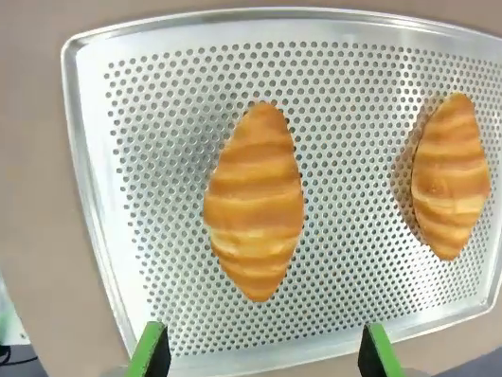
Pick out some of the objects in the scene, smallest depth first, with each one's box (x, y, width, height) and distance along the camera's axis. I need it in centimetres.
1. golden brown bread roll: [204, 103, 100, 199], 21.6 cm
2. golden brown bread roll: [411, 93, 79, 167], 23.8 cm

